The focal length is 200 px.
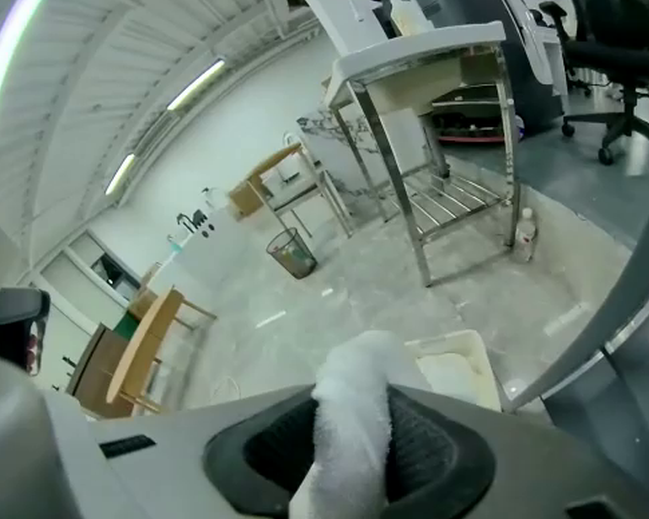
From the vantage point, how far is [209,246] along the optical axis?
248.7 centimetres

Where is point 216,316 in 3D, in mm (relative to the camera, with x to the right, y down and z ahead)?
(-982, 484, 1677)

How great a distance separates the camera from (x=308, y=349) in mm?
868

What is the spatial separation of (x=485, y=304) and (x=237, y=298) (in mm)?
1754

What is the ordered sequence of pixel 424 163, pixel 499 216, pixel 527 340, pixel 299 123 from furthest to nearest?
pixel 299 123 > pixel 424 163 > pixel 499 216 > pixel 527 340

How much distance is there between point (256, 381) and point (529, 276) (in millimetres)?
1302

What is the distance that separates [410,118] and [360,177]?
1.767 feet

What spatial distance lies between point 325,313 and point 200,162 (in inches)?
203.61

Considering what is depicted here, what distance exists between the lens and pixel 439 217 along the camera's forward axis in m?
1.049

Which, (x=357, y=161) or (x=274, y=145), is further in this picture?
(x=274, y=145)

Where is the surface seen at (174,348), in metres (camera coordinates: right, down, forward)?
(-1.619, 0.882, 1.787)

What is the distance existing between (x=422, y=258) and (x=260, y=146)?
15.862 ft

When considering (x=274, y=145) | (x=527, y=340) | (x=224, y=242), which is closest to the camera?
(x=527, y=340)

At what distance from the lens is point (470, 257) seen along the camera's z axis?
0.746m

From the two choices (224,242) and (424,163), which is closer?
(424,163)

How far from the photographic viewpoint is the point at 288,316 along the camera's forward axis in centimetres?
113.1

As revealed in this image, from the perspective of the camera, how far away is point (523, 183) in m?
0.483

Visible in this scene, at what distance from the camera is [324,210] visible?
6.849 ft

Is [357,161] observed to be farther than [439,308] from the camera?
Yes

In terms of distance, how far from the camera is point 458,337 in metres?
0.446

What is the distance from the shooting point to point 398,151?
1.201 meters

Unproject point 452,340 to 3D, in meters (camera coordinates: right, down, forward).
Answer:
(0.350, 0.217, 0.455)

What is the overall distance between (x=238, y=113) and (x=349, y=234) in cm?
442.8
